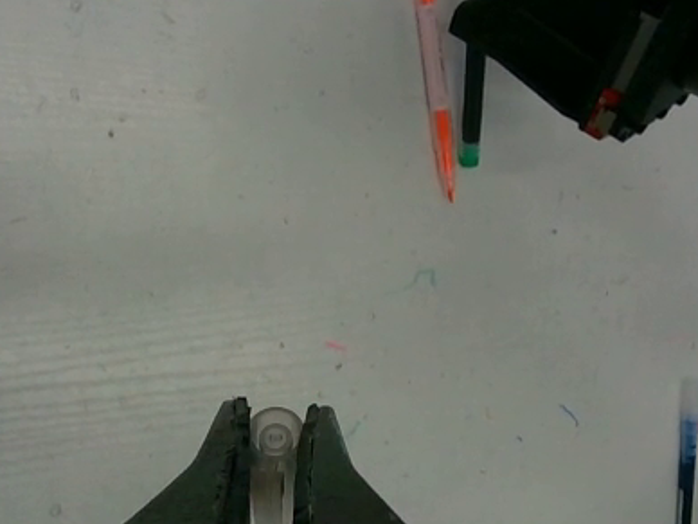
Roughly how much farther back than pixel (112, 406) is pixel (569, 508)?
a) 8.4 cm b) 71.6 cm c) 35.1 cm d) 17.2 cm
d
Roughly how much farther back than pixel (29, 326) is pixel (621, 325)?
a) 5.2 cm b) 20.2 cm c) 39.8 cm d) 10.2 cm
b
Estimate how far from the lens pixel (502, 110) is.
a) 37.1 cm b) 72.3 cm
a
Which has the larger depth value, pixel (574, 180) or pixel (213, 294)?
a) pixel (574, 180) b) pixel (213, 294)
a
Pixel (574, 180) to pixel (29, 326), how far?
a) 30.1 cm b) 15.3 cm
a
